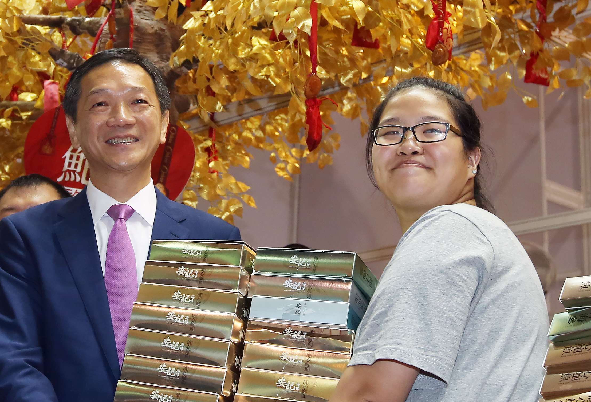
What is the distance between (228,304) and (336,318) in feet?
0.61

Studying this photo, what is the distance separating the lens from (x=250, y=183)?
7984 mm

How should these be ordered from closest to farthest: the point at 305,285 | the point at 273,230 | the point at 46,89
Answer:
1. the point at 305,285
2. the point at 46,89
3. the point at 273,230

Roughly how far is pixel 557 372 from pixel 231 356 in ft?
1.79

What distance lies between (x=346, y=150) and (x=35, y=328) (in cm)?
589

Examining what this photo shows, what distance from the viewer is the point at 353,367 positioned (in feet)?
4.99

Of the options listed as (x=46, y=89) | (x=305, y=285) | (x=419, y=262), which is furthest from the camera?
(x=46, y=89)

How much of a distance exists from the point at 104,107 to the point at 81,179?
1.37 m

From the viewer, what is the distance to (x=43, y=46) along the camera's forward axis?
12.3 feet

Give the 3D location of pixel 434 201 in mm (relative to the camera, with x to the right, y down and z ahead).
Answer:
(212, -1, 1799)

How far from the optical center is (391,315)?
4.98ft

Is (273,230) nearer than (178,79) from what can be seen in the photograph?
No

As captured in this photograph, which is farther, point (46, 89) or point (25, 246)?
point (46, 89)

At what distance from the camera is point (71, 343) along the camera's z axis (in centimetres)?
202

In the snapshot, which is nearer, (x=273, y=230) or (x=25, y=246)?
(x=25, y=246)

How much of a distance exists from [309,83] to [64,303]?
3.88 feet

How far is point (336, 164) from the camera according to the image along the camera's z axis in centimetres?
779

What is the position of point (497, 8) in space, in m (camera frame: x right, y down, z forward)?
(0.65, -0.62, 3.75)

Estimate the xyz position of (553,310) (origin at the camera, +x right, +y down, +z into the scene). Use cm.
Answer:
(165, 70, 765)

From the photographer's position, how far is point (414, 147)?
180 cm

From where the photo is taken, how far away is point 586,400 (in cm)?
150

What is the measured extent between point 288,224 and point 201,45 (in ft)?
15.3

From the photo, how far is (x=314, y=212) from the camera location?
25.7ft
